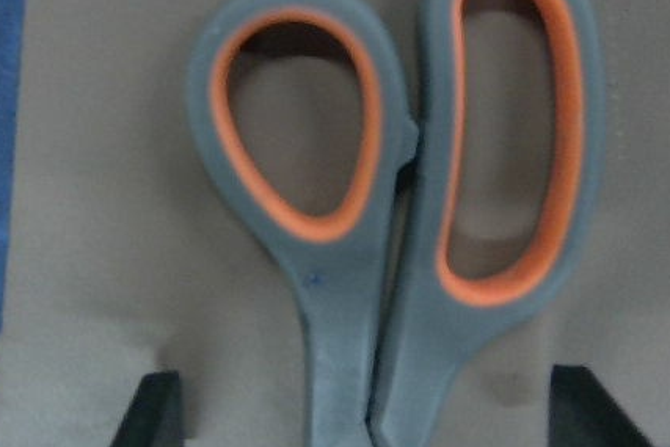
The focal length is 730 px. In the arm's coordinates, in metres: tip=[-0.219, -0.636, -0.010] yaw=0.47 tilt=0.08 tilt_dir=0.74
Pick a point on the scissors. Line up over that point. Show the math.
Scissors: at (383, 370)
Spot straight below the gripper: (361, 397)
Gap right in the picture ≈ 0.002 m
Gap up in the picture ≈ 0.013 m
Picture right, in the arm's axes = (cos(yaw), sin(yaw)) = (cos(0.47), sin(0.47)) = (0.892, 0.453)
Picture up, in the arm's axes = (-sin(yaw), cos(yaw)) = (-0.453, 0.892)
Move = gap right * picture right + gap up * picture up = 0.002 * (0.892, 0.453) + 0.013 * (-0.453, 0.892) = (-0.004, 0.013) m
Target = tip + move = (-0.219, -0.636) + (-0.004, 0.013) = (-0.223, -0.623) m
Distance to move = sqrt((-0.004)^2 + 0.013^2) = 0.014 m
Lined up before moving (within 0.02 m)? 0.014 < 0.02, so yes
